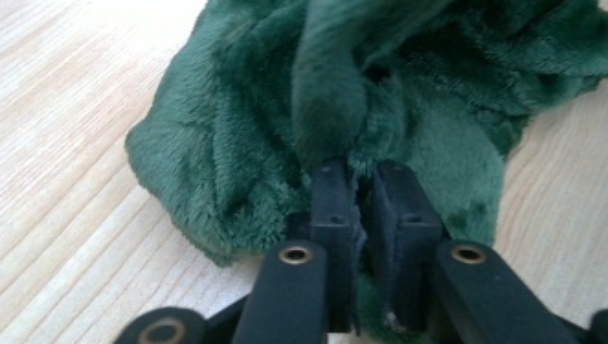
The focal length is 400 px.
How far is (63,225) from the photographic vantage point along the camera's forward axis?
0.153m

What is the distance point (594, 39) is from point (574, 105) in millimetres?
36

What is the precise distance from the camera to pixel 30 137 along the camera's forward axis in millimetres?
171

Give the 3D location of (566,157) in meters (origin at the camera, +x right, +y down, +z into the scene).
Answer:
(0.098, -0.006, 0.144)

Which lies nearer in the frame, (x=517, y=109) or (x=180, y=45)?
(x=517, y=109)

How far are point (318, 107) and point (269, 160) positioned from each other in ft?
0.066

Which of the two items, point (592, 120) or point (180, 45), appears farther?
point (180, 45)

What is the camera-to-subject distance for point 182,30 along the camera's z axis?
0.189 meters

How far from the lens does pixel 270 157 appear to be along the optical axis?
0.339ft

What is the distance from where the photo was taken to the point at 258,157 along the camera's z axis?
4.29 inches

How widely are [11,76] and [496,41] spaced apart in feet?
0.681

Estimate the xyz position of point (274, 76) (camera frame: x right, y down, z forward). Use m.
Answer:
(-0.008, -0.028, 0.116)

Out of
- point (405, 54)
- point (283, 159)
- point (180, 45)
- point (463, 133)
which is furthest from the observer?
point (180, 45)

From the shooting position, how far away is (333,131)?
9.5 centimetres

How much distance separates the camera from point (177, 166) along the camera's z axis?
0.113m

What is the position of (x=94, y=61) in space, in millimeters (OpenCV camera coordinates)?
(-96, -51, 186)

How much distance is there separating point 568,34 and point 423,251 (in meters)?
0.100

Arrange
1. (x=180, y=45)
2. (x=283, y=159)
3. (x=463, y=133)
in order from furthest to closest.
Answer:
(x=180, y=45), (x=463, y=133), (x=283, y=159)

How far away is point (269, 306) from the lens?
0.057 meters

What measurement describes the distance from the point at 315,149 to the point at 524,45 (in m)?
0.085

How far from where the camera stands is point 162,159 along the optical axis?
0.381 ft

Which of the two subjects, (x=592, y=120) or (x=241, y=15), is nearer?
(x=241, y=15)

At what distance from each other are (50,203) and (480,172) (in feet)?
0.512
